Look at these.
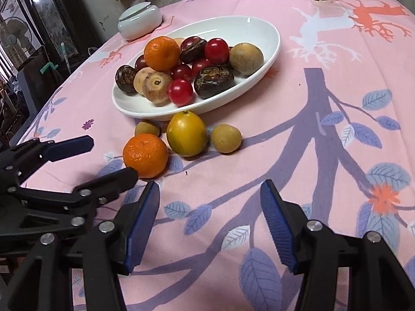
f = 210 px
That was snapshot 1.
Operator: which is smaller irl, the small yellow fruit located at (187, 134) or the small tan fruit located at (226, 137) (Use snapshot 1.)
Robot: The small tan fruit
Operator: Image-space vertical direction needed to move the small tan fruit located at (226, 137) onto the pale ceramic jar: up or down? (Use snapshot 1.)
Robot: Up
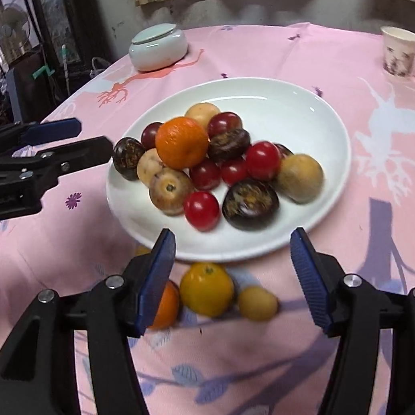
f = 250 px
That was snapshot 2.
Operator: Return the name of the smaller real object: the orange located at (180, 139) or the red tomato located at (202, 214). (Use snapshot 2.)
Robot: The red tomato
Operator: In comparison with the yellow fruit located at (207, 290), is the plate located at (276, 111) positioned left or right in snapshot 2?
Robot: Right
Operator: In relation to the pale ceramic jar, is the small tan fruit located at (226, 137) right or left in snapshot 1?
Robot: Right
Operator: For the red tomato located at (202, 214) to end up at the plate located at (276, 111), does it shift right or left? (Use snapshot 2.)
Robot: Right
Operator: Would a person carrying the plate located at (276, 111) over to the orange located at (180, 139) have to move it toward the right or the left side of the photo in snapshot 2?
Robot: Left
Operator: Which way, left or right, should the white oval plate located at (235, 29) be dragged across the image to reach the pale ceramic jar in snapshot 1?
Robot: Left
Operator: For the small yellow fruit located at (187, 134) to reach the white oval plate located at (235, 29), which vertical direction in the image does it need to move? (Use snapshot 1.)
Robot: Up
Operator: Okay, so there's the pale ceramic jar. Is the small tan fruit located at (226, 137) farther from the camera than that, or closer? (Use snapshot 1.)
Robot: Closer
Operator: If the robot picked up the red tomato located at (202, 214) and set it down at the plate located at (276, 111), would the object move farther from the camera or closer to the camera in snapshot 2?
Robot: Farther
